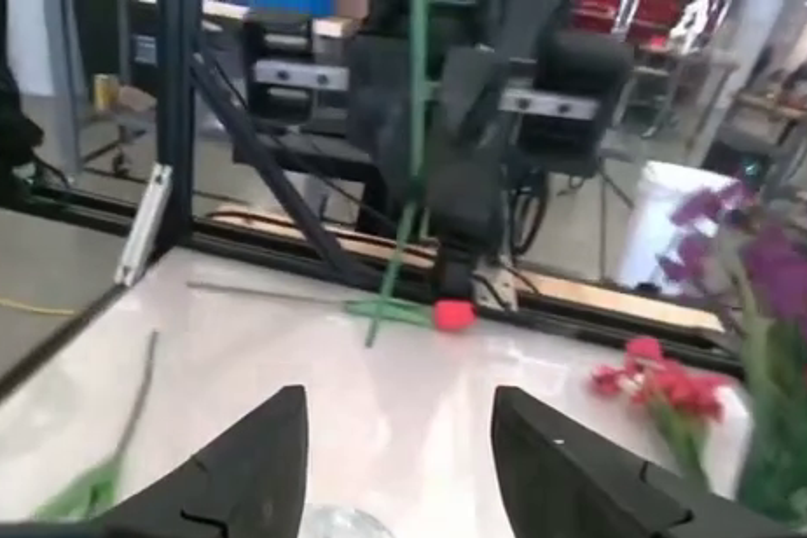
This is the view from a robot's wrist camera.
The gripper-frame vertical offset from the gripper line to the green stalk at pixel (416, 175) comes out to 2.6 cm up.
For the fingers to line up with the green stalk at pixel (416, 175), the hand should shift 2.1 cm right.
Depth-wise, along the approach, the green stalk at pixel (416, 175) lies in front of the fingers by 16.5 cm.
